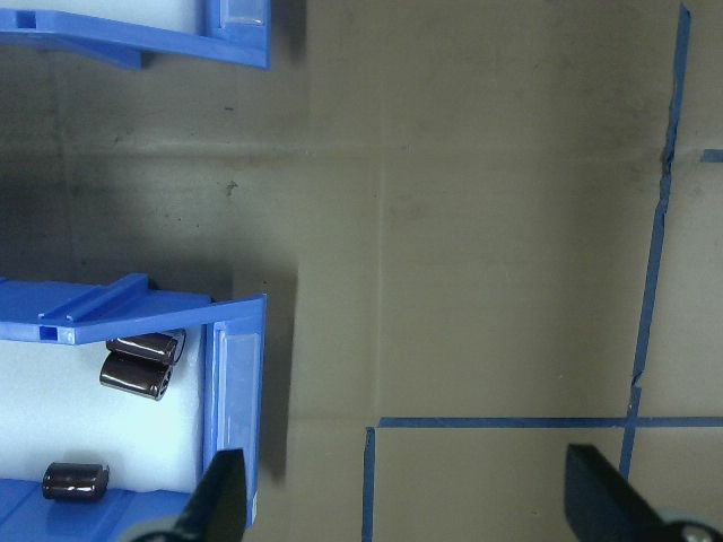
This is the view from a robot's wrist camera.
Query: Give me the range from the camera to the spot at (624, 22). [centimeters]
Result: 40.1 cm.
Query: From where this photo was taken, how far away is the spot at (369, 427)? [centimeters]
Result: 47.0 cm.
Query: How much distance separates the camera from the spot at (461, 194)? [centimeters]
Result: 42.7 cm.
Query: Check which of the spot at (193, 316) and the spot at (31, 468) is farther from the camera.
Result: The spot at (31, 468).
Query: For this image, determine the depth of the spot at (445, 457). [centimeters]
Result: 47.8 cm.
